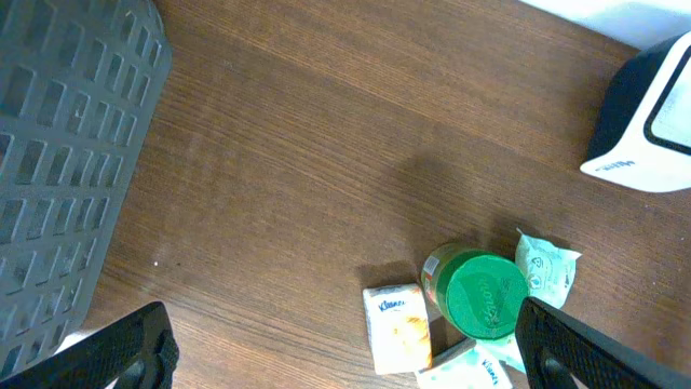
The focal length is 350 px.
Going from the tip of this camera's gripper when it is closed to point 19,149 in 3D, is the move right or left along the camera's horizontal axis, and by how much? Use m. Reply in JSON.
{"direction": "left", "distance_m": 0.180}

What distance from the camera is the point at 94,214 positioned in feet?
0.960

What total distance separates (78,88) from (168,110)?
0.423ft

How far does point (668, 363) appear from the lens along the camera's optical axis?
1.158 ft

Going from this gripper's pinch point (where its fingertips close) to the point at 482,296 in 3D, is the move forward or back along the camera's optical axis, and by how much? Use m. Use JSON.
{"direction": "forward", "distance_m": 0.173}

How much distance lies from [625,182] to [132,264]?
1.630 ft

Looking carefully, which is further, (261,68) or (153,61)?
(261,68)

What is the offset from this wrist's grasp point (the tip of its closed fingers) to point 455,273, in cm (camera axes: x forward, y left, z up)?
(17.2, -8.4, -2.7)

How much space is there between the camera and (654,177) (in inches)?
12.59

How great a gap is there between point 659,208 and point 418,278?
0.261m

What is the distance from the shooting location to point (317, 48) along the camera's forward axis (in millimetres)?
356

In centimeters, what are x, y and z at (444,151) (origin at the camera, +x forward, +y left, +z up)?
(35.5, -9.9, 4.4)

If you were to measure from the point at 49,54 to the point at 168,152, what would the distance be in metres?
0.162

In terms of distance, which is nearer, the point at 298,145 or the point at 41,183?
the point at 41,183

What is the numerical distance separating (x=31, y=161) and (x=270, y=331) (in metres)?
0.236

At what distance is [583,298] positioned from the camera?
1.159 ft

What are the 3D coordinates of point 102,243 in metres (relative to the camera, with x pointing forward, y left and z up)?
(0.327, 0.230, -0.046)

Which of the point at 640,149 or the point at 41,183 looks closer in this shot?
the point at 41,183

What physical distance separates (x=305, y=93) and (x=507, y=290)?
0.257 m

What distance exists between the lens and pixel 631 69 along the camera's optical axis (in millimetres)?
327

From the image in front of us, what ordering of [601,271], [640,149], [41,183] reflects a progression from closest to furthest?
1. [41,183]
2. [640,149]
3. [601,271]

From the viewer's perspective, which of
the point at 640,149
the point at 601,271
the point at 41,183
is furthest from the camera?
the point at 601,271

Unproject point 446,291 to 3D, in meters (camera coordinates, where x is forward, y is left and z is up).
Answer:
(0.268, -0.077, -0.074)

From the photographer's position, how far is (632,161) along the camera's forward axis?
30.5 cm

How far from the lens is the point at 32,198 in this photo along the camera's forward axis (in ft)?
0.702

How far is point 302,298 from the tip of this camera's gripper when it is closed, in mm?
264

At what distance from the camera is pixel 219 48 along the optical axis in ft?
1.162
